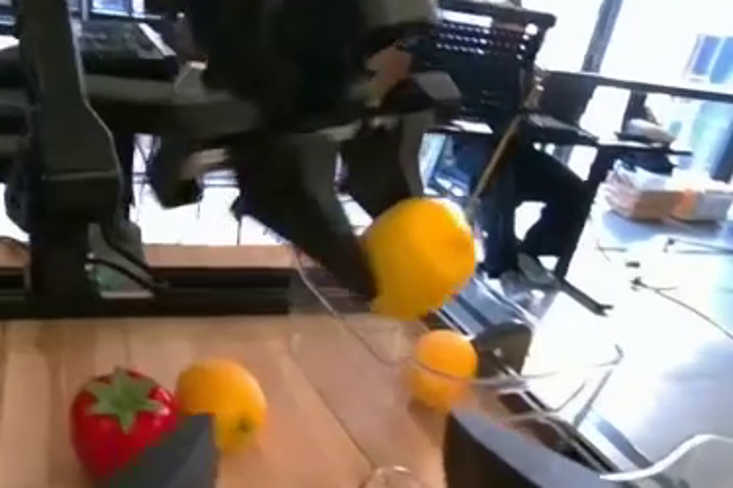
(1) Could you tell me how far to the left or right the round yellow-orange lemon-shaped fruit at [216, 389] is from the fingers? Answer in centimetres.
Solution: 5 left
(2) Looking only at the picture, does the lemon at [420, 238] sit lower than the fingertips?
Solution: no
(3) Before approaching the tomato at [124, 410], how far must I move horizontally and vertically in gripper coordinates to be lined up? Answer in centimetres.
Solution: 10 left, 12 down
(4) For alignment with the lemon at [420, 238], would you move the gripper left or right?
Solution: right
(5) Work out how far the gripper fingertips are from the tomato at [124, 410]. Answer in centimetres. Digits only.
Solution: 30
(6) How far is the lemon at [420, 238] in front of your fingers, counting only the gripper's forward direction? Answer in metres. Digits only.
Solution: 0.17
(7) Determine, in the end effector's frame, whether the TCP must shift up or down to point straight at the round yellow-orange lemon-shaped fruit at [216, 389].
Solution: down
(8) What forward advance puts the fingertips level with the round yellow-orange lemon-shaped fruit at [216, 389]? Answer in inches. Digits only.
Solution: 12
